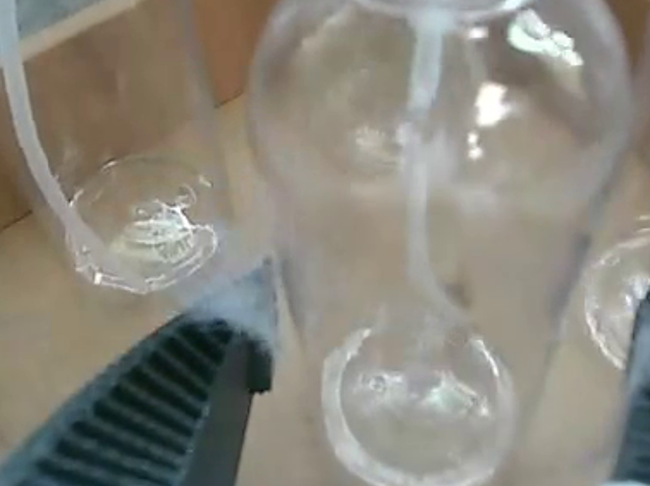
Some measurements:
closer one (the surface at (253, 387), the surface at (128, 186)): surface at (253, 387)
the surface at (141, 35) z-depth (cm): 13
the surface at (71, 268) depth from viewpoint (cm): 17
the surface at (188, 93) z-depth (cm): 15
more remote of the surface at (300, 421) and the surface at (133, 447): surface at (300, 421)
